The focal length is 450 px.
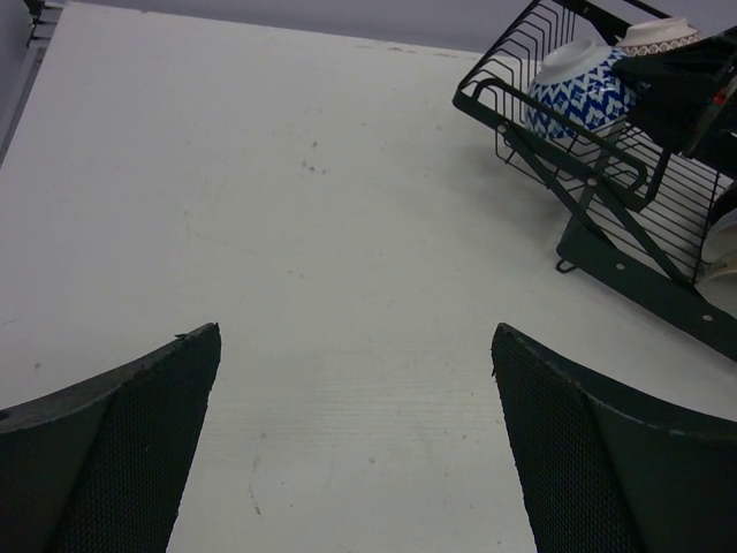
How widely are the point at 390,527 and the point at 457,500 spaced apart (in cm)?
6.0

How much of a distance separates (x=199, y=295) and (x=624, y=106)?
0.424 meters

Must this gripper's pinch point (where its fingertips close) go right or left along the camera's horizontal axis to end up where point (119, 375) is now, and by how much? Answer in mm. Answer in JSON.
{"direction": "left", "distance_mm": 49}

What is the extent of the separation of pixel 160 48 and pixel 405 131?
32.0 centimetres

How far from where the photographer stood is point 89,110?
488 mm

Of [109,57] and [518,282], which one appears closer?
[518,282]

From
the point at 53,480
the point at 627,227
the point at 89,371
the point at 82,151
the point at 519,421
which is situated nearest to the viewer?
the point at 53,480

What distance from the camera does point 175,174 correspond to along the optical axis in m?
0.470

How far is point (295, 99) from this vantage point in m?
0.548

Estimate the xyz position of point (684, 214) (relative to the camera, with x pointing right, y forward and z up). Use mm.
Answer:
(393, 565, 83)

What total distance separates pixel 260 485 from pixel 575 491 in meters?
0.318

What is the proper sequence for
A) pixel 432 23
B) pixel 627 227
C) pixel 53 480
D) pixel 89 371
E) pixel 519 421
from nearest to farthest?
pixel 53 480 < pixel 519 421 < pixel 89 371 < pixel 627 227 < pixel 432 23

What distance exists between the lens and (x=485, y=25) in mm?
628

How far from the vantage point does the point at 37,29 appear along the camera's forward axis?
1.759 ft

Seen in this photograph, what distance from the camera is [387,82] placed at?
591 millimetres

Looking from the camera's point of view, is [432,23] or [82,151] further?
[432,23]

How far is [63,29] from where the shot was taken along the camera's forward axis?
53.6 centimetres

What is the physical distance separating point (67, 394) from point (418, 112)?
553 mm

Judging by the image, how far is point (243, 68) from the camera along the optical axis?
55.6 cm

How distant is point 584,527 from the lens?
0.086 meters

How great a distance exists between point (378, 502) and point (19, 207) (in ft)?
1.404

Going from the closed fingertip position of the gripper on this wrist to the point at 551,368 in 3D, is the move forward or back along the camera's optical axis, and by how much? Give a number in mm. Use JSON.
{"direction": "back", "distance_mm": 45}

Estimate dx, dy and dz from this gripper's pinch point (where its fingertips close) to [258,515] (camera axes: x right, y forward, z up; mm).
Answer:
(-82, 195, -157)

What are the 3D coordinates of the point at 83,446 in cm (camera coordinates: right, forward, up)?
(-5.2, 7.9, -3.0)

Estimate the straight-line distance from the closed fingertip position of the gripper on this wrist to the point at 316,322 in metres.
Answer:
0.280

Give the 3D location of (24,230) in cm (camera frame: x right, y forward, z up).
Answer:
(-32.8, 41.4, 4.6)

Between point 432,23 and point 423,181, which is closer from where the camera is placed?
point 423,181
